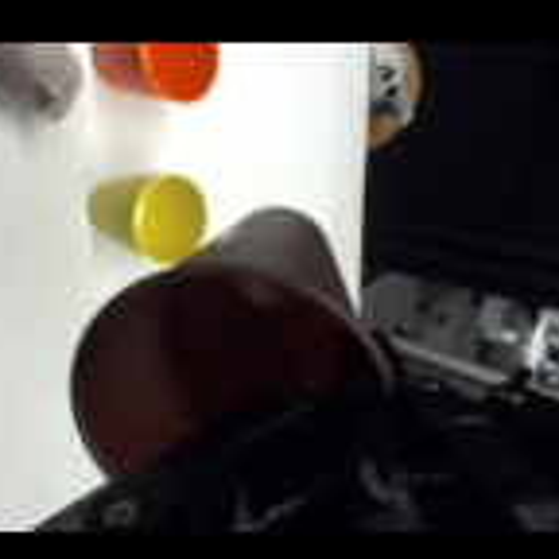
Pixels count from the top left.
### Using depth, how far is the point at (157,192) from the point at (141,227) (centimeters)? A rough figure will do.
4

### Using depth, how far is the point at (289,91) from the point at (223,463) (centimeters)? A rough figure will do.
58

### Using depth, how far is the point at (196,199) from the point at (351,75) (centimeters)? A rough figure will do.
39

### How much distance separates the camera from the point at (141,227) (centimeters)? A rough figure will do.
47

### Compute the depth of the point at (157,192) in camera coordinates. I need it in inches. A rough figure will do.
18

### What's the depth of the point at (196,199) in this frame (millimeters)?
440

